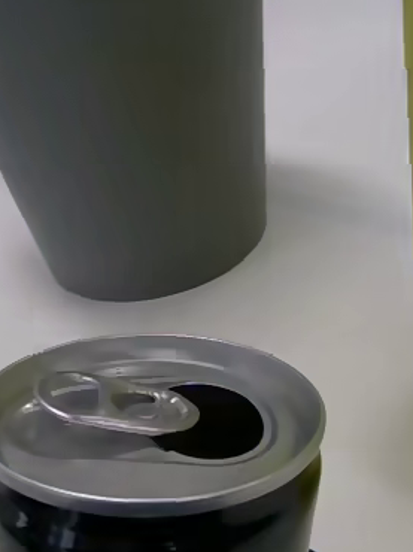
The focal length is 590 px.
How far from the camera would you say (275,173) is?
1.545ft

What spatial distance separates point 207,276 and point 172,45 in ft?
0.44

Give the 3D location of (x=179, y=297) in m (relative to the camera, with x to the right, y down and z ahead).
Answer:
(-0.017, 0.014, 0.361)

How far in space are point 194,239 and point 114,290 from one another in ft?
0.20

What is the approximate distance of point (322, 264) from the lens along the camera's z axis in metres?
0.36

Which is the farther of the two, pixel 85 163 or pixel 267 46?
pixel 267 46

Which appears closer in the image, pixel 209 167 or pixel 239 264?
pixel 209 167

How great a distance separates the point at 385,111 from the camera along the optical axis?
525 mm

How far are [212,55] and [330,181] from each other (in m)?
0.17

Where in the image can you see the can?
[148,505]

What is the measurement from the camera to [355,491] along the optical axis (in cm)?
22.8

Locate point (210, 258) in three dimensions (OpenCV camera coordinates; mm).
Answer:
(2, -10, 361)

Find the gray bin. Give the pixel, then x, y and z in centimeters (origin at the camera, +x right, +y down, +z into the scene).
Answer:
(108, 73), at (-4.6, -9.3, 28.3)

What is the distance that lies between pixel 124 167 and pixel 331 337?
0.14 meters

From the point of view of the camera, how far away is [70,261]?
363 mm

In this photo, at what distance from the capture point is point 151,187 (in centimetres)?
32.3

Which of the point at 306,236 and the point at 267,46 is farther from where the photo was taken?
the point at 267,46

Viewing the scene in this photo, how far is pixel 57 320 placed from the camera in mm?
364

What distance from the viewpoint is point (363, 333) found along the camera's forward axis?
0.30 meters
